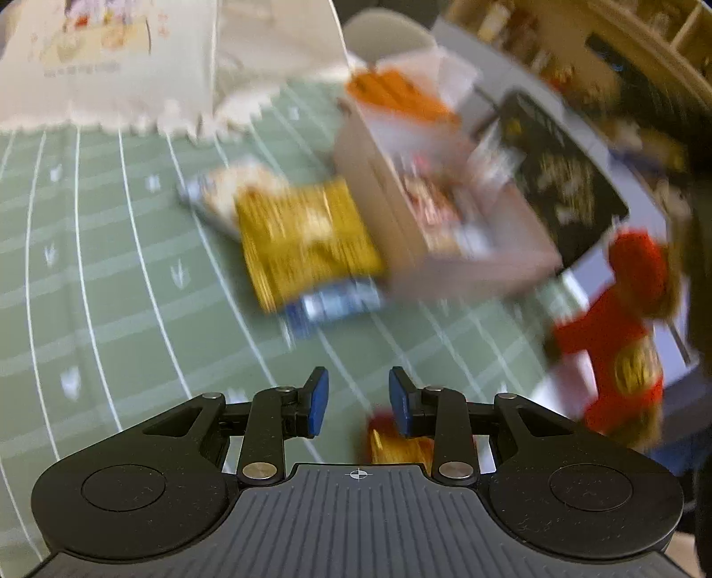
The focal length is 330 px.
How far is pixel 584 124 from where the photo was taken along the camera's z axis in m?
0.816

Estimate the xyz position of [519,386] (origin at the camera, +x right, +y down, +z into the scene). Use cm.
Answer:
(15.2, 8.6, 27.5)

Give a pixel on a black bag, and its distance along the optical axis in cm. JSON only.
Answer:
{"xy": [560, 174], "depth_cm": 32.9}

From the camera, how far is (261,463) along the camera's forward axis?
6.3cm

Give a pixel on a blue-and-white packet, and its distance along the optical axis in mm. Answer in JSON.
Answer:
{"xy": [331, 306], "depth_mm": 224}

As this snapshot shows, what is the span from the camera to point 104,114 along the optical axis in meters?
0.239

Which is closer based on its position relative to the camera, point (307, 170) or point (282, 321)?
point (282, 321)

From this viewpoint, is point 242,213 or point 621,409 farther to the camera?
point 621,409

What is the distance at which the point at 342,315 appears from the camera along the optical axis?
23.0 cm

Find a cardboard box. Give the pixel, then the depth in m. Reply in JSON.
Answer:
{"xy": [400, 213], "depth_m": 0.240}

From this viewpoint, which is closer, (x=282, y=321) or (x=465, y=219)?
(x=282, y=321)

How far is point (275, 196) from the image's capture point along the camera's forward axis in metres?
0.220

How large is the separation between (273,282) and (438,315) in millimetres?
147

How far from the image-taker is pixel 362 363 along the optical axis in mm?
226

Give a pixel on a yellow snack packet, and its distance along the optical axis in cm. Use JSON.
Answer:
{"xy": [307, 240], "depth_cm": 21.3}

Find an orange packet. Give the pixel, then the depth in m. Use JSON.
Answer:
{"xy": [392, 93], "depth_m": 0.386}

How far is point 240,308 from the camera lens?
21.0cm

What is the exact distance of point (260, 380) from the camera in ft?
0.626

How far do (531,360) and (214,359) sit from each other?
0.290 m

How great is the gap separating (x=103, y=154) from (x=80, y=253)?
4.77 inches

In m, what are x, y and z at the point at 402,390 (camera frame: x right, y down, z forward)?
(0.017, 0.035, 0.117)

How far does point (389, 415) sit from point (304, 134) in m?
0.310
